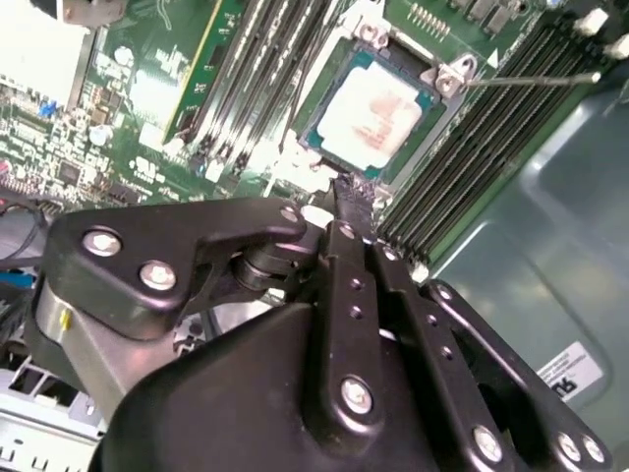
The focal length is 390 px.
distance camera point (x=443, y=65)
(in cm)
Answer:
18.9 centimetres.
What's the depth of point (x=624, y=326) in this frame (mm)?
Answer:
136 millimetres.
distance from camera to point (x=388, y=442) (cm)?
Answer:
6.5 centimetres.
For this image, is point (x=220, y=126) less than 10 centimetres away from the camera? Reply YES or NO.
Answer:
NO.
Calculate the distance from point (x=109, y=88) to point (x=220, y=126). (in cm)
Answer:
5.9 centimetres.
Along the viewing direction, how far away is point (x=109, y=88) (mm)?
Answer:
199 millimetres.
